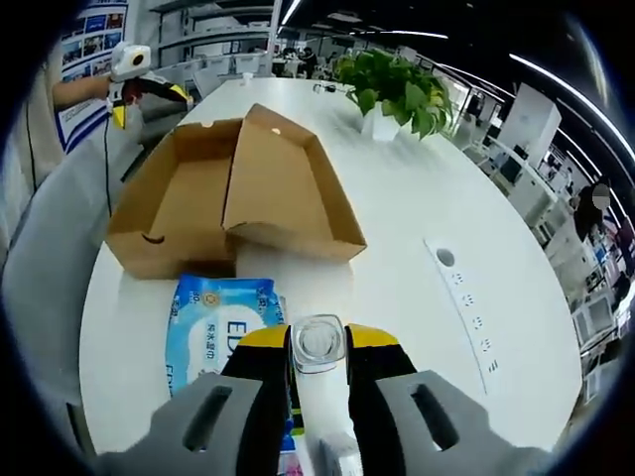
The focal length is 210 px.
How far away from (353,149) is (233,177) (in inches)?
14.92

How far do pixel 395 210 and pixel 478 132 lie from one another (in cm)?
527.0

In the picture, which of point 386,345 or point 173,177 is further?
point 173,177

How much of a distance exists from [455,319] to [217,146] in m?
0.528

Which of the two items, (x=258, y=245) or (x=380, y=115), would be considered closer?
(x=258, y=245)

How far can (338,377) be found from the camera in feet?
0.594

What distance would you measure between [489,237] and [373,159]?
0.354 meters

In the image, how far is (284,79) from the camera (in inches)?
48.54

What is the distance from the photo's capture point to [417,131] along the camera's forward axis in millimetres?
522

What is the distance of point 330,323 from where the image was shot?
10.4 centimetres

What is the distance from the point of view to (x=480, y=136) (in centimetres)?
335.6

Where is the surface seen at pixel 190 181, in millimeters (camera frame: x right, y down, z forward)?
(-242, -100, 336)

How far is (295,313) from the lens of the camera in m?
0.223

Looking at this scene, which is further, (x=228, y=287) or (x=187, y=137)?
(x=187, y=137)

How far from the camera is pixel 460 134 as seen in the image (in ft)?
11.000

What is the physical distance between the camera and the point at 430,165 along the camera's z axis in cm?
55.0

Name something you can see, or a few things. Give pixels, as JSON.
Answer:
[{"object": "clear bottle", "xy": [317, 342]}]

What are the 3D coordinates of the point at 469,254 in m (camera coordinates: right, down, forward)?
(0.294, 0.039, 0.329)
